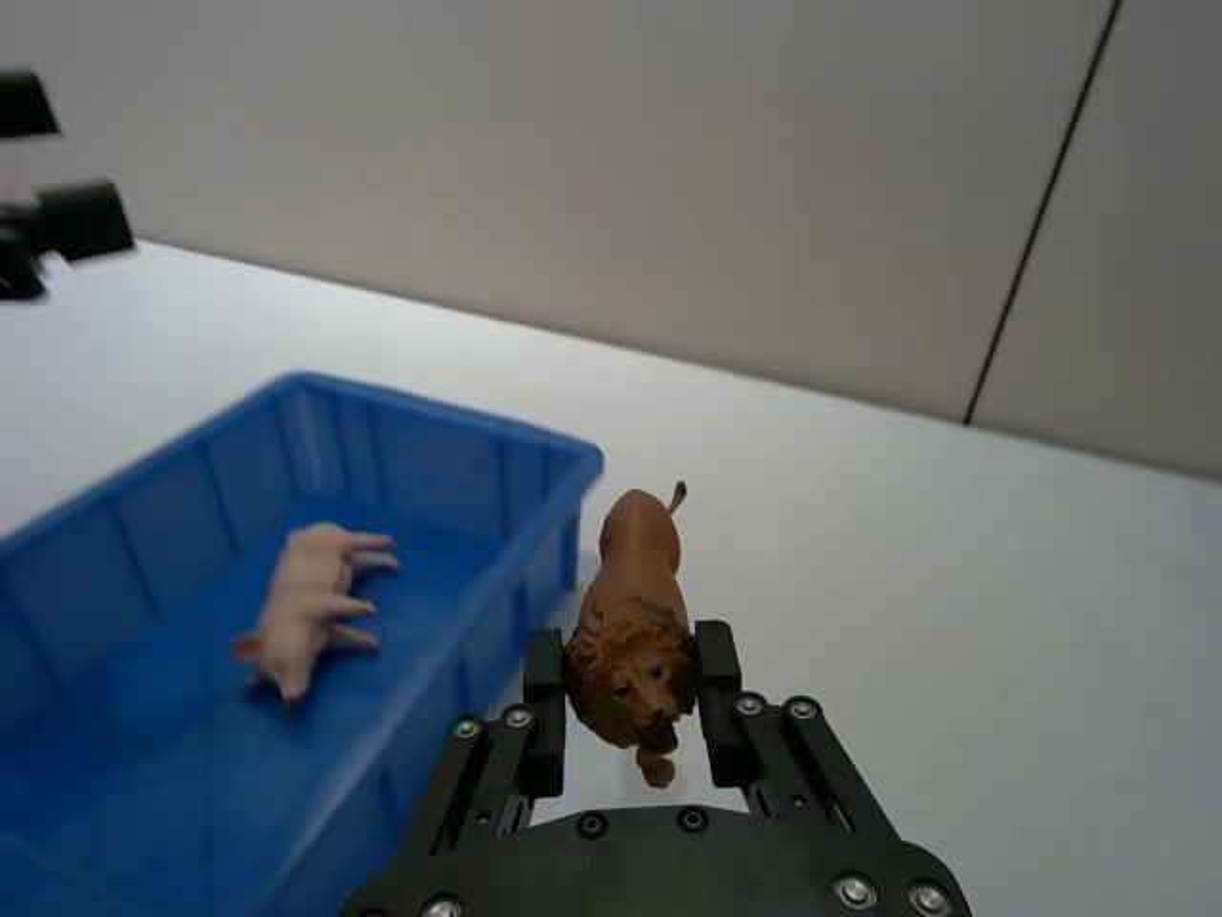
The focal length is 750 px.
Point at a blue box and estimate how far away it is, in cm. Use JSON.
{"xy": [163, 791], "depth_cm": 26.4}
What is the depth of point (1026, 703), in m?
0.32
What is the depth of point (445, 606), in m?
0.35
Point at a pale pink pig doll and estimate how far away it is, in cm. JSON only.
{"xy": [308, 606], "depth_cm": 30.7}
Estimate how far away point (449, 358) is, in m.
0.56
